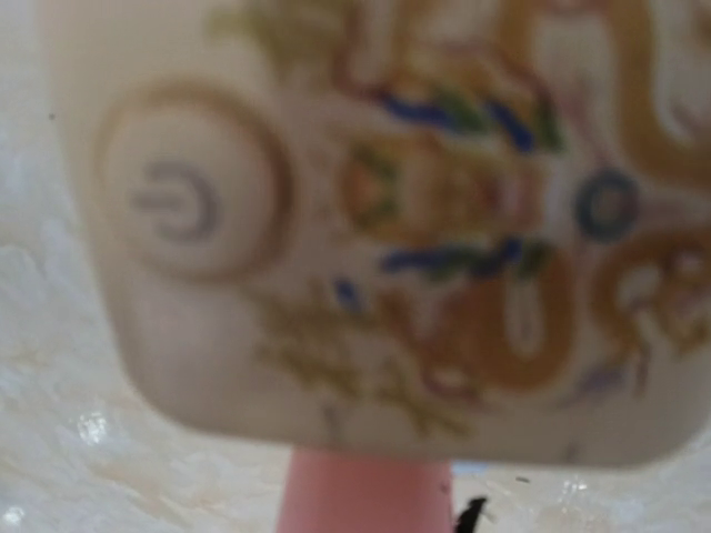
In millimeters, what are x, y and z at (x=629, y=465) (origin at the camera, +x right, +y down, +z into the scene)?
(86, 61, 158)

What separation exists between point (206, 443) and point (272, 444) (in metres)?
0.03

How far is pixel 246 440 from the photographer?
17.8cm

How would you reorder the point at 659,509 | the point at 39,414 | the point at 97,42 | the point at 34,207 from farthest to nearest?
the point at 39,414
the point at 659,509
the point at 34,207
the point at 97,42

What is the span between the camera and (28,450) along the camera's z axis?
211 mm

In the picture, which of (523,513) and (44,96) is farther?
(523,513)

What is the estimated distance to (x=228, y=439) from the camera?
17.8 cm

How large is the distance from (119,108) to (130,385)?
0.09m

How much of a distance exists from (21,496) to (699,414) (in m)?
0.28

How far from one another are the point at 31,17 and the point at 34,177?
0.142ft

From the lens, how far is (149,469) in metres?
0.20

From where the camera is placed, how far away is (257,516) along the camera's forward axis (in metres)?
0.20

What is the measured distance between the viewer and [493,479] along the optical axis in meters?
0.17

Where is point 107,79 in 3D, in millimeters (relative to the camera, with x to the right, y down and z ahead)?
(-58, -45, 126)

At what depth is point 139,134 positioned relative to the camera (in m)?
0.13

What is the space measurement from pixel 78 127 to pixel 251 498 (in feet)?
0.46

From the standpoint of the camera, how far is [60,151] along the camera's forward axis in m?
0.14

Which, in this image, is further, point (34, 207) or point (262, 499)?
point (262, 499)

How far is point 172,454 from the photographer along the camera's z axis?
0.19 m

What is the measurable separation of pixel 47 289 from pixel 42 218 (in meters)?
0.03

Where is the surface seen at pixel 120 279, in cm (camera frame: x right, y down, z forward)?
(-6.5, 0.4, 15.5)

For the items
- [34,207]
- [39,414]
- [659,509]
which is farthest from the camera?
[39,414]
